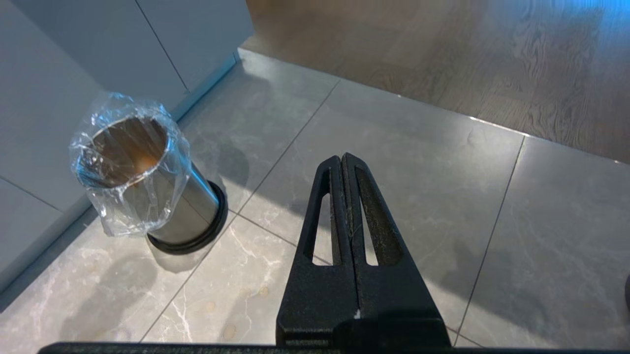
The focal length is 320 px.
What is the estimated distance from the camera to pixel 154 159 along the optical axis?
2.364 ft

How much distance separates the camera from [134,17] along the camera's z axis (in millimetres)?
738

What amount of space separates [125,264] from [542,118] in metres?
1.208

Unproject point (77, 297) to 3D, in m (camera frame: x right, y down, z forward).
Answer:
(-0.591, 0.290, 0.765)

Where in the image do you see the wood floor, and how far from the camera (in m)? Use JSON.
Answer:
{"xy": [491, 59], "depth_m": 1.037}

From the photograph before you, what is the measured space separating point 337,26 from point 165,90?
70.1cm

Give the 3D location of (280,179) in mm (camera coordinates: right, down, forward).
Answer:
(-100, 0, 875)

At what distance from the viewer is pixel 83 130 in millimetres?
645

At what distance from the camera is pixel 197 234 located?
78.0cm

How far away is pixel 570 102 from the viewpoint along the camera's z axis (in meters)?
0.911

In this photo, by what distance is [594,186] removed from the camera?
76.6 centimetres

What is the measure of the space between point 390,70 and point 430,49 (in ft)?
0.574

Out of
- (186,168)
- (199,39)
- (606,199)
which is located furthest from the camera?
(199,39)

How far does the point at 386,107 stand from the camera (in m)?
0.971

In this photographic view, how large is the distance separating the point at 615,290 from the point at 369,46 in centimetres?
96.6

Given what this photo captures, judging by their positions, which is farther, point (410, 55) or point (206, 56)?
point (410, 55)

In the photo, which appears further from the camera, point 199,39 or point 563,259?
point 199,39

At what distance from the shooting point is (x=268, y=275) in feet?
2.428
